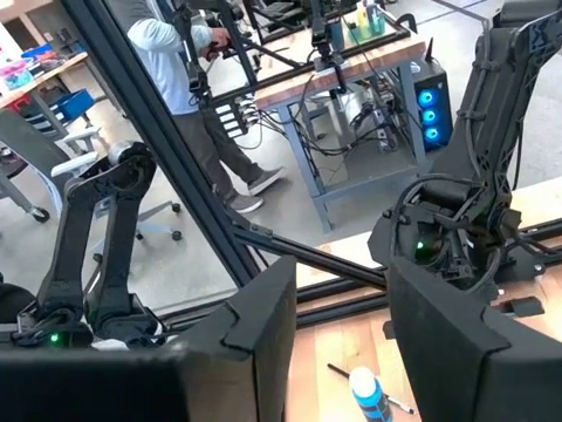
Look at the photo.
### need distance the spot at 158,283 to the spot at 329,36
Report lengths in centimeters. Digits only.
169.8

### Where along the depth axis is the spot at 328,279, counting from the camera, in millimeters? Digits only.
692

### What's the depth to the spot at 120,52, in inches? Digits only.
15.7

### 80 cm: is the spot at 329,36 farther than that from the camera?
yes

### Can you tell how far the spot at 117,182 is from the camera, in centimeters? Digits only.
56.6

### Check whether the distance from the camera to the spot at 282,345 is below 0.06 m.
no

